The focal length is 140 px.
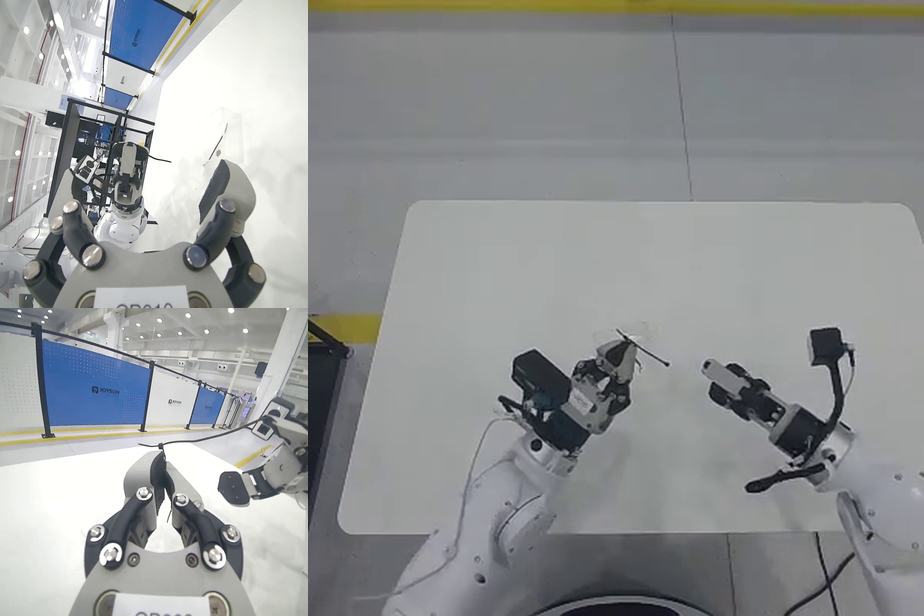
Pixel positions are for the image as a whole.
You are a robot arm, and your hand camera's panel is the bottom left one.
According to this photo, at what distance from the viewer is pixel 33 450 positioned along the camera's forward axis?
1.549 m

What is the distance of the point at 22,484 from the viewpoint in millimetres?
320

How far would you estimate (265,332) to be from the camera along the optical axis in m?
3.604

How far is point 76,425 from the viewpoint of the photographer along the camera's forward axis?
6.613 feet

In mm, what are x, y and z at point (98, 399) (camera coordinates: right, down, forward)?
(-789, -895, 2007)

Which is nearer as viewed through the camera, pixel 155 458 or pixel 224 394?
pixel 155 458

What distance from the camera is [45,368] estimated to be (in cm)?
149.5

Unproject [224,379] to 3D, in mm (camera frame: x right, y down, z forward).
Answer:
(2507, -2987, 4780)

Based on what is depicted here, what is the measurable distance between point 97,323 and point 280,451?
234.17 inches

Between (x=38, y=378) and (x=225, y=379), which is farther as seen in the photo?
(x=225, y=379)

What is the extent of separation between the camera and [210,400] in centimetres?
353.6

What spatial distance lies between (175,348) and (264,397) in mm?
3563

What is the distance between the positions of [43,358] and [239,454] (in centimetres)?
317.8

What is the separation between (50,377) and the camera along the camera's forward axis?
61.32 inches

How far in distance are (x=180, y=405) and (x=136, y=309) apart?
342.4 centimetres

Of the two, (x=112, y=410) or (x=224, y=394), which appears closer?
(x=112, y=410)

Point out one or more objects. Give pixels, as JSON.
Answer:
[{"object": "zip tie", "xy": [160, 445]}]

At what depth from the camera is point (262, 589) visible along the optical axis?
0.642 feet
